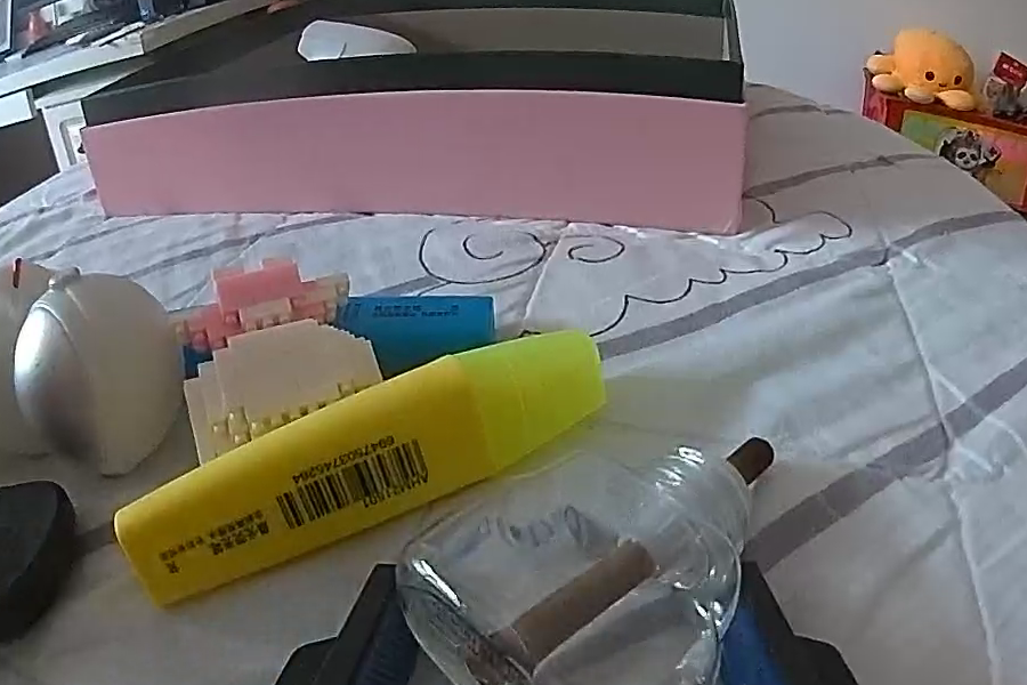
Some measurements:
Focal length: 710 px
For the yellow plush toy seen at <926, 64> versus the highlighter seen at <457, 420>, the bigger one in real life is the yellow plush toy.
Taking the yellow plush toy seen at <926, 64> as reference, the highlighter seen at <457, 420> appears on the left side in the photo.
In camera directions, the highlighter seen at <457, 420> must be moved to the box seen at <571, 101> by 2.3 cm right, 9.8 cm up and 7.6 cm forward.
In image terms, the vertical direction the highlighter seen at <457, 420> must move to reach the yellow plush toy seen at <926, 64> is up.
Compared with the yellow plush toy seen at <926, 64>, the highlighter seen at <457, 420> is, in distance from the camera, closer.
